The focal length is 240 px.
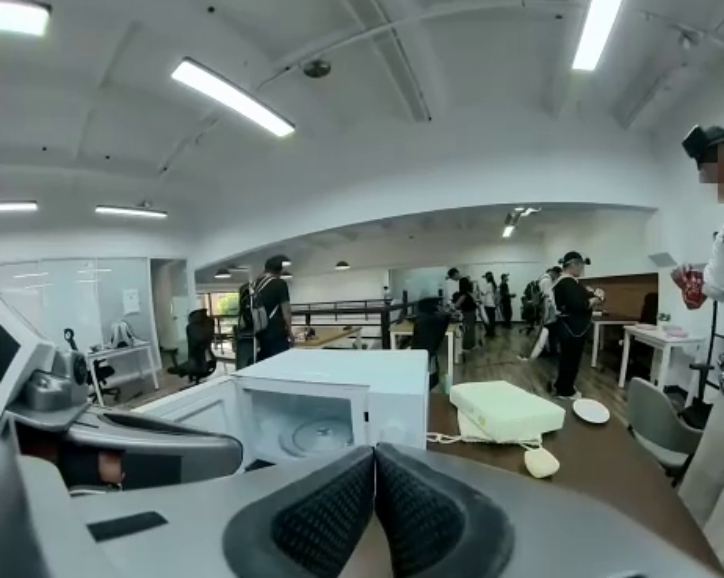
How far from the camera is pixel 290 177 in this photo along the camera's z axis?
3621 mm

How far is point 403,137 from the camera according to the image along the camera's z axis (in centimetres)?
289.9

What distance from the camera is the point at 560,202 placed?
2.16 metres

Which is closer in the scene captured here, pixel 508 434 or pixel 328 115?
pixel 508 434

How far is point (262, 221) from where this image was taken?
12.841ft

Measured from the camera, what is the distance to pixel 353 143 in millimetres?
3166

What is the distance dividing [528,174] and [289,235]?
336.7cm

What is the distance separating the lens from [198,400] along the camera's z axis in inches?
15.83

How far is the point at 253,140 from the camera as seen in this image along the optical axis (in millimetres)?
3142

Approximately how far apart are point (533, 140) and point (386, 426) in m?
3.42

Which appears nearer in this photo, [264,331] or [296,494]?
[296,494]

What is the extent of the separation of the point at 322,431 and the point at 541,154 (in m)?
3.40

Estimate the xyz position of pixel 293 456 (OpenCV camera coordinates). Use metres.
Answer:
(-0.171, 0.395, 0.471)

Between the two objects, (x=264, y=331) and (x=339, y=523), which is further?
(x=264, y=331)

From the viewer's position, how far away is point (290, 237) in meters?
3.67

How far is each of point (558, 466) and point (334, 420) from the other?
1.996ft

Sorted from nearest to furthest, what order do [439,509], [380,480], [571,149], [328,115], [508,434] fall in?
[439,509] → [380,480] → [508,434] → [571,149] → [328,115]

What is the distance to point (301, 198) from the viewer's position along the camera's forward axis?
3.57 meters

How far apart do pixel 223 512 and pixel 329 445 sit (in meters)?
0.58

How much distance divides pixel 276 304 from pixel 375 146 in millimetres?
2455

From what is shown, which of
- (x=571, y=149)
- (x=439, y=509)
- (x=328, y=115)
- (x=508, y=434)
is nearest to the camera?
(x=439, y=509)

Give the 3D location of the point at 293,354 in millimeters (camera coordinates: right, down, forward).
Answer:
(-208, 195, 684)

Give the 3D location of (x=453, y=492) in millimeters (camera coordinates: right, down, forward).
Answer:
(27, 59, 51)
